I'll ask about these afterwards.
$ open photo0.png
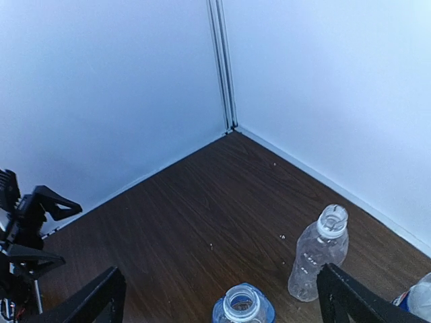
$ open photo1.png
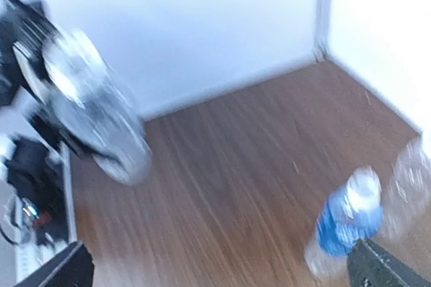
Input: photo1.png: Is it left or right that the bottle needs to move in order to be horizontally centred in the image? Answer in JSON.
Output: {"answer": "left"}
